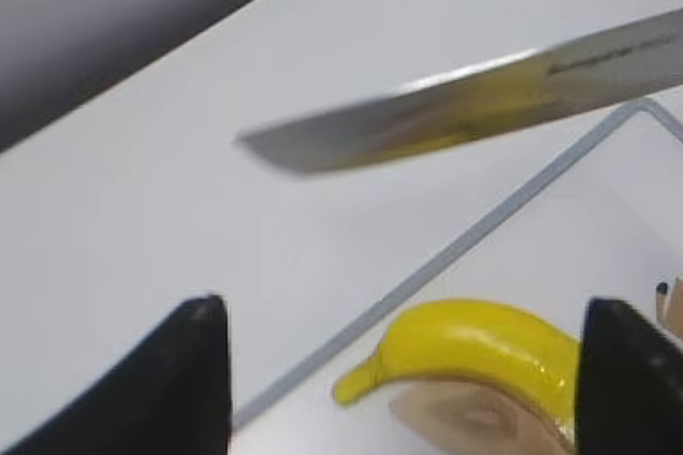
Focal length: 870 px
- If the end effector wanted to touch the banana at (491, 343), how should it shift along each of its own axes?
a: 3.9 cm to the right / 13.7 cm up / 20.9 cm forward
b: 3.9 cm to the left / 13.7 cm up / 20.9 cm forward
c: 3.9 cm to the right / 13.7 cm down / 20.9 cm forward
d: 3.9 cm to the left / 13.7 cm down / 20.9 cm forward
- c: 3.9 cm to the right / 13.7 cm down / 20.9 cm forward
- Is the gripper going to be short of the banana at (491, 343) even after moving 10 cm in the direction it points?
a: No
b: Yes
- b: Yes
